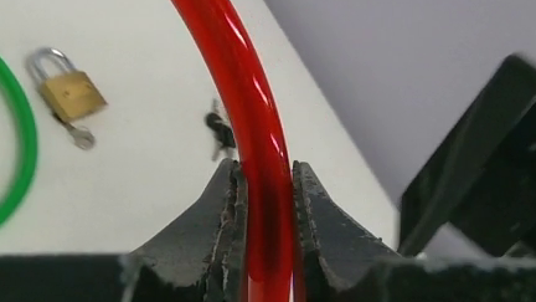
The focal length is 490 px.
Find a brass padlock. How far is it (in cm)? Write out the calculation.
Pixel: (72, 96)
Opposite edges: (43, 98), (80, 71)
Size in pixels = √((80 - 43)² + (98 - 71)²) = 46 px
Real size ≈ 4.1 cm
Depth = focal length · real size / size in pixels = 490 · 4.1 / 46 = 43.7 cm
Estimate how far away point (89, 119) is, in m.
0.44
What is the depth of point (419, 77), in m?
0.81
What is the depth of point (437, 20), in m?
0.79
